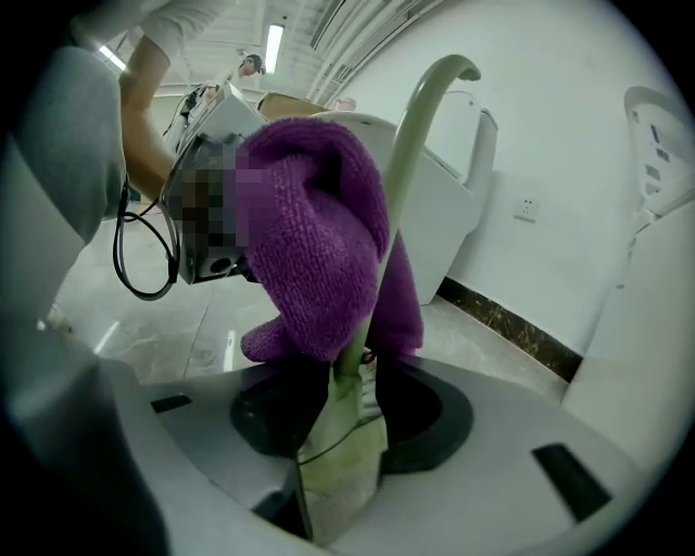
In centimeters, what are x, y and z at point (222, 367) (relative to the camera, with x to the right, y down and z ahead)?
(-16.8, 12.4, 16.6)

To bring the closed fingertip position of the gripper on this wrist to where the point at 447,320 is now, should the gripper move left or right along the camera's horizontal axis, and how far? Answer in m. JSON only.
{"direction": "right", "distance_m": 0.329}

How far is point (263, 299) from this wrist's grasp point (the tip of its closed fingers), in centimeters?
30.4

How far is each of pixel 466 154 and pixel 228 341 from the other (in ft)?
2.305

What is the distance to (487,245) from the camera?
1.688 ft

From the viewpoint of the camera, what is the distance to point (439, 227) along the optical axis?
39.6 centimetres

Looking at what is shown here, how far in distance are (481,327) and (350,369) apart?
24.40 inches

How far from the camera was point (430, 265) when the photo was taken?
45.8 centimetres

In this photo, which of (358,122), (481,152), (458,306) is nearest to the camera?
(358,122)

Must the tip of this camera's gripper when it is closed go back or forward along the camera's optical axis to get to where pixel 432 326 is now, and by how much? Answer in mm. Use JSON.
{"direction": "forward", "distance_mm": 319}

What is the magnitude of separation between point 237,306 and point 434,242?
504 millimetres

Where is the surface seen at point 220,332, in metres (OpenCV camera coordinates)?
(-0.209, 0.097, 0.218)

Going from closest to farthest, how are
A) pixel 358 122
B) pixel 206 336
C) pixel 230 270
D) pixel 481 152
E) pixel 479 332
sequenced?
pixel 230 270, pixel 206 336, pixel 358 122, pixel 481 152, pixel 479 332

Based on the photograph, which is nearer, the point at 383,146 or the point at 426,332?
the point at 383,146

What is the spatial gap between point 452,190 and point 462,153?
15.8cm

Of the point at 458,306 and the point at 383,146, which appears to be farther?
the point at 458,306

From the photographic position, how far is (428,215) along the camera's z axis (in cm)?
36.2

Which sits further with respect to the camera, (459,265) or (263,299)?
(459,265)

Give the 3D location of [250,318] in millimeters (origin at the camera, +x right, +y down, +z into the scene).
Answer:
(-185, 85, 273)

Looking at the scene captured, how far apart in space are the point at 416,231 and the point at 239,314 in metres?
0.425

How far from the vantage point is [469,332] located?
42.6cm

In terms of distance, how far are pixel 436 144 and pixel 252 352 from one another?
70.3 cm

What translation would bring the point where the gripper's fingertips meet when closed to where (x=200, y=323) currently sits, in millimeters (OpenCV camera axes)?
(-248, 32, 110)

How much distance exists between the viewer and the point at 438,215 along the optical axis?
373 millimetres

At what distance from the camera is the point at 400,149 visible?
0.269 feet

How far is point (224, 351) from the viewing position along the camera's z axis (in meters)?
0.190

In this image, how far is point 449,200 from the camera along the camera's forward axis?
1.189 ft
